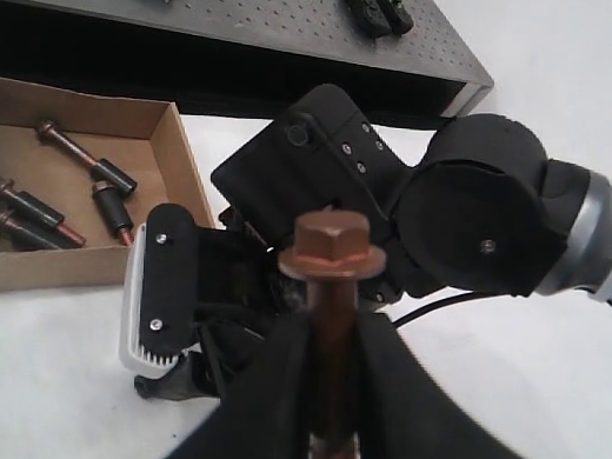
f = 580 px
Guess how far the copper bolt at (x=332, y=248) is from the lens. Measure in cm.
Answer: Around 10.3 centimetres.
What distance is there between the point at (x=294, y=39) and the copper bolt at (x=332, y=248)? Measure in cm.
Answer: Around 61.0 centimetres.
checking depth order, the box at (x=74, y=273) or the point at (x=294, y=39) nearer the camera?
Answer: The box at (x=74, y=273).
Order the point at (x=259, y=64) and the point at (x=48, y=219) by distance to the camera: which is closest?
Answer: The point at (x=48, y=219).
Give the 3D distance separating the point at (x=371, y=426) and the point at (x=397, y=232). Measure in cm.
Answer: Around 16.6 centimetres.
